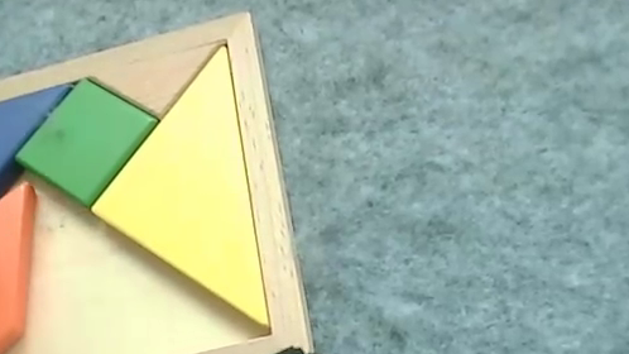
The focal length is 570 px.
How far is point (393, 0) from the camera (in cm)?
19.3
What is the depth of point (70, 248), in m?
0.177
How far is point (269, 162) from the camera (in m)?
0.169
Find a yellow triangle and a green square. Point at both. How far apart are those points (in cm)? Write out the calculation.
Yellow triangle: pixel (178, 199), depth ≈ 16.8 cm
Green square: pixel (85, 142), depth ≈ 17.9 cm
Difference across the image ≈ 3.7 cm
Depth difference = 17.9 − 16.8 = 1.1 cm
Total distance = √(difference across the image² + depth difference²) = √(3.7² + 1.1²) = 3.9 cm
